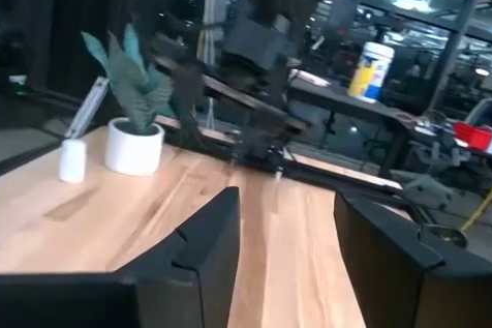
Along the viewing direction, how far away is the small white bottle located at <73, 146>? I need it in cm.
50.1 centimetres.
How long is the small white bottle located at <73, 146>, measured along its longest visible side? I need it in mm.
68 millimetres.
